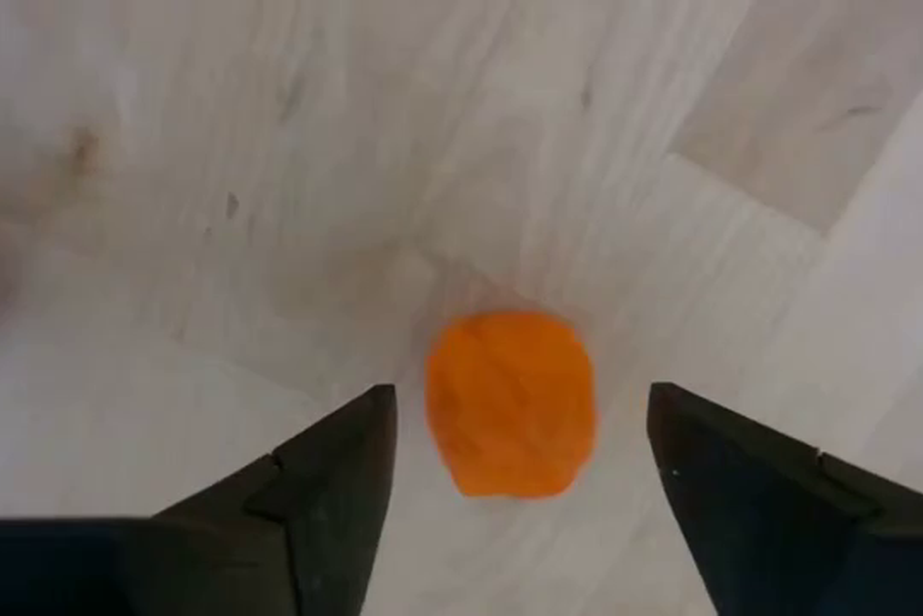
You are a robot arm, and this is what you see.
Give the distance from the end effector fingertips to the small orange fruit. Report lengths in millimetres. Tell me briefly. The small orange fruit lies roughly 4 millimetres from the fingertips.
